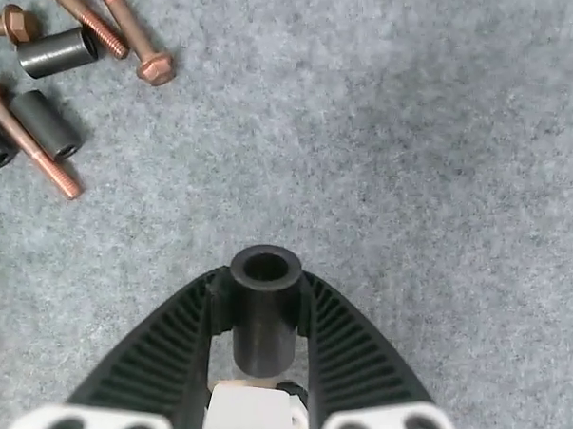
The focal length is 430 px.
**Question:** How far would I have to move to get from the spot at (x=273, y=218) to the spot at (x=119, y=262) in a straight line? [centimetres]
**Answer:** 9.1 centimeters

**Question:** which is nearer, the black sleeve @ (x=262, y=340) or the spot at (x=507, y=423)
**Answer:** the black sleeve @ (x=262, y=340)

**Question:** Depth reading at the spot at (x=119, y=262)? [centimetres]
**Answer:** 24.5 centimeters

